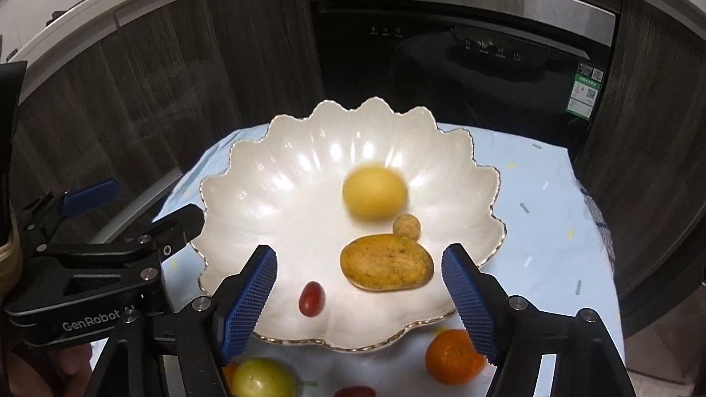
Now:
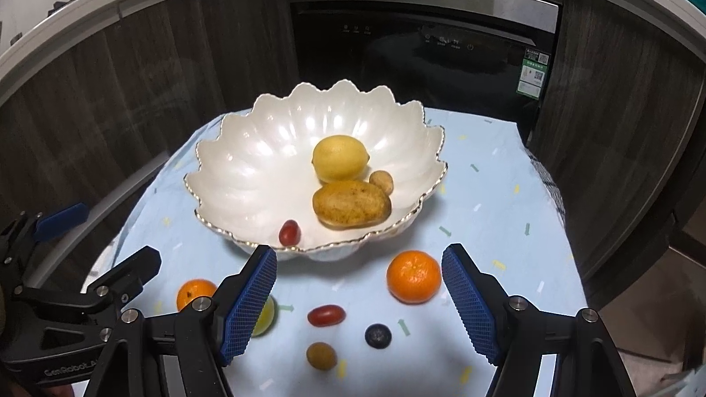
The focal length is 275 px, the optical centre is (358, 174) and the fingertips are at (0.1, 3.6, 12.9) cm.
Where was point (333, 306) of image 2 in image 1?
[362, 387]
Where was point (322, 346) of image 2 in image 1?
out of view
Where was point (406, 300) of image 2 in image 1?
[445, 381]
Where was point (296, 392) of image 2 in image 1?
out of view
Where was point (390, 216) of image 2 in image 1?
[431, 281]
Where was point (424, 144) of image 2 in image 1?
[473, 186]
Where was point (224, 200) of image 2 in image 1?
[235, 251]
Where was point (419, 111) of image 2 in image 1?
[467, 143]
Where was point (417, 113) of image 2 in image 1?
[464, 146]
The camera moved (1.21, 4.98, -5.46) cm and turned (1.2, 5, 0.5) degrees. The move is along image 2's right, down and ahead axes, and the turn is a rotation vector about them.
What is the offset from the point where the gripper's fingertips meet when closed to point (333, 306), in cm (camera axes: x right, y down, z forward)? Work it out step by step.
Match in image 1: (362, 387)
Lens distortion: too large to triangulate
Estimated depth ≈ 20.2 cm
Right of the camera ≈ -2.0 cm
Down from the camera ≈ 10.7 cm
Offset = (right, down, depth) - fingertips = (-2.0, 10.7, 20.2) - (0.1, 3.6, 12.9) = (-2.1, 7.1, 7.3) cm
Between the fingers? no
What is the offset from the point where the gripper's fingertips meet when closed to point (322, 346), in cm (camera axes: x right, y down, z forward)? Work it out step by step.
Match in image 1: out of view, so can't triangulate
Estimated depth ≈ 17.3 cm
Right of the camera ≈ -2.7 cm
Down from the camera ≈ 12.8 cm
Offset = (right, down, depth) - fingertips = (-2.7, 12.8, 17.3) - (0.1, 3.6, 12.9) = (-2.8, 9.2, 4.4) cm
Between the fingers? no
